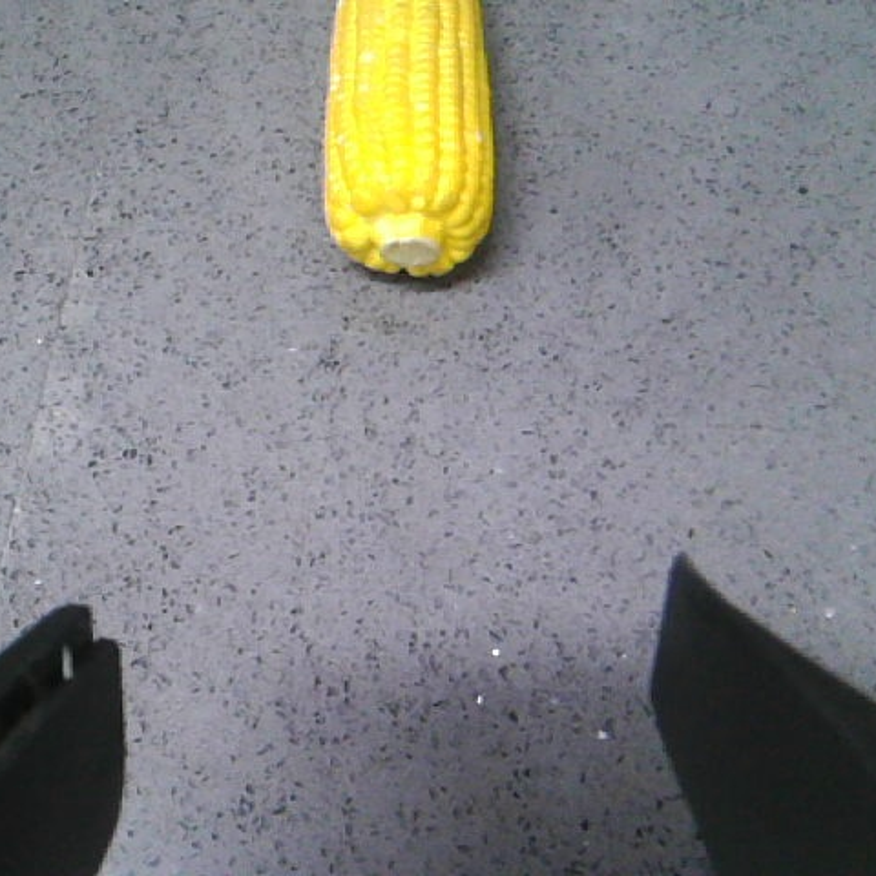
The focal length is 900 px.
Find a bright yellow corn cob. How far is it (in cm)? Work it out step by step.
Pixel: (409, 108)
Opposite edges: (325, 137), (491, 137)
Size in the image = 491 - 325 = 166 px
Real size ~ 5.0 cm
Depth = focal length * real size / size in the image = 900 * 5.0 / 166 = 27.1 cm
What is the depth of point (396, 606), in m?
0.240
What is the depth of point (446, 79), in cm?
27.0
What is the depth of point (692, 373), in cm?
27.2
